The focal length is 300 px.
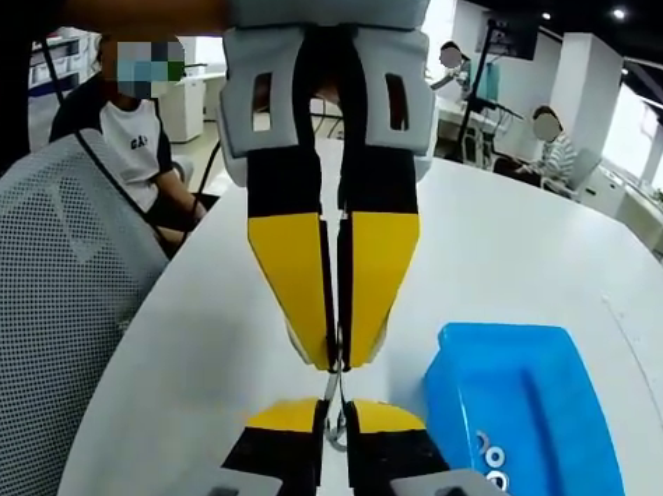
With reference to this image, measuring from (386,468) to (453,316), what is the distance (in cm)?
21.6

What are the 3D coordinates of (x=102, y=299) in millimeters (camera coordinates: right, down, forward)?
(-196, 40, 194)

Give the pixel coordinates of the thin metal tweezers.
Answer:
(334,384)

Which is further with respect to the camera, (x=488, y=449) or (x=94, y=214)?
(x=94, y=214)

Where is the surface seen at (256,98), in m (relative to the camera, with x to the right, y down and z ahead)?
(-0.026, -0.052, 0.090)

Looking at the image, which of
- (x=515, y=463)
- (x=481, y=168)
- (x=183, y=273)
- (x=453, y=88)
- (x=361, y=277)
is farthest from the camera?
(x=453, y=88)

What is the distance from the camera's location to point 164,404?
5.97 inches

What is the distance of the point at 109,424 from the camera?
0.13 metres

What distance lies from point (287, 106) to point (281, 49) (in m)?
0.03

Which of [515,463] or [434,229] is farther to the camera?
[434,229]

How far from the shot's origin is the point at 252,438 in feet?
0.23

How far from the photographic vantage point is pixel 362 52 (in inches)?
3.74

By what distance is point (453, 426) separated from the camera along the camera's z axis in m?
0.13

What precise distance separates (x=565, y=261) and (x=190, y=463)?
1.727 feet

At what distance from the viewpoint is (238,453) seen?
0.200 feet

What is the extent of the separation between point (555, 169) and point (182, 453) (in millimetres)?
2271

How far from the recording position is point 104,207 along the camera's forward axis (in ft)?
0.67

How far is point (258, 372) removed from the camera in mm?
186
